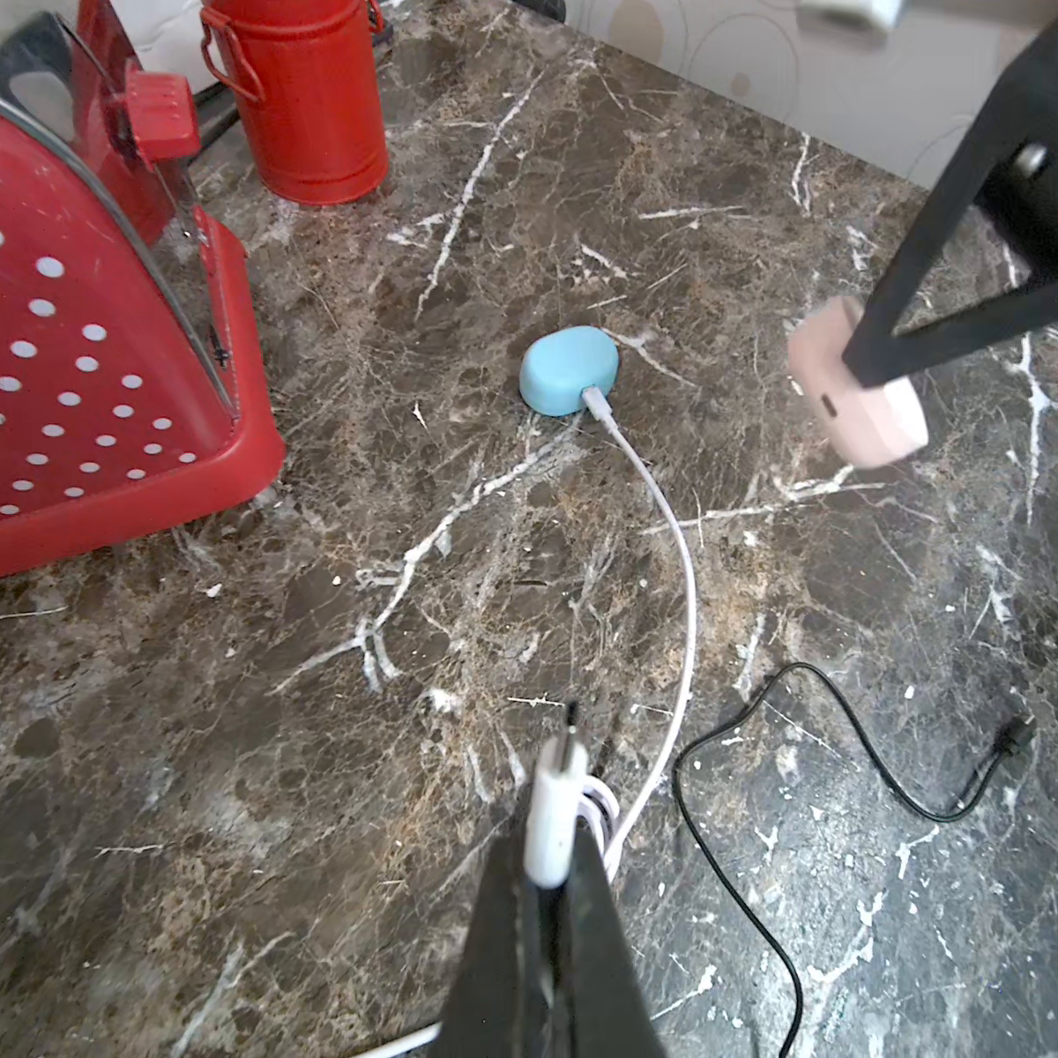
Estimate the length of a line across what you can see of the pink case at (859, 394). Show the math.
Real size ≈ 6.0 cm
Edges: (809, 313), (899, 459)
Size in the image = √((899 - 809)² + (459 - 313)²) = 172 px
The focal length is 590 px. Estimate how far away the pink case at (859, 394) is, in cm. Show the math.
Depth = focal length × real size / size in the image = 590 × 6.0 / 172 = 20.6 cm
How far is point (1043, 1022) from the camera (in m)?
0.247
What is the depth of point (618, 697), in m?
0.284
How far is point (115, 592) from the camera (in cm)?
28.0
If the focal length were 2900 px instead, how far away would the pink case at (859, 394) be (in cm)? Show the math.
Depth = focal length × real size / size in the image = 2900 × 6.0 / 172 = 101.2 cm
